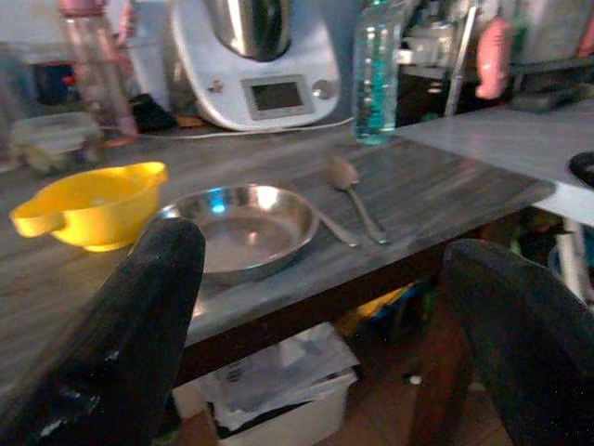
1. Tell me: the point at (x=261, y=93) or the point at (x=393, y=302), which is nearer the camera?
Options: the point at (x=393, y=302) | the point at (x=261, y=93)
the point at (x=261, y=93)
2. Along the viewing direction, how far away is the point at (x=382, y=99)?
Options: 35cm | 21cm | 100cm | 59cm
59cm
3. How far from the camera would you say the point at (x=94, y=101) is?
Options: 629cm | 135cm | 62cm | 291cm
62cm
4. Can you estimate how far the point at (x=94, y=101) is from the point at (x=393, y=302)?
Options: 41cm | 85cm
85cm
5. Let me know whether the point at (x=62, y=81) is farther from the camera than 100cm.
Options: Yes | No
No
6. Depth of the point at (x=24, y=85) from the viewer?
Options: 39cm | 13cm | 67cm | 23cm
67cm
7. How far is the point at (x=487, y=345) from me, looking through this camera?
Options: 5cm | 14cm | 3cm | 8cm
8cm
8. The point at (x=62, y=81) is how far from the point at (x=487, y=345)?
Options: 53cm | 80cm
80cm
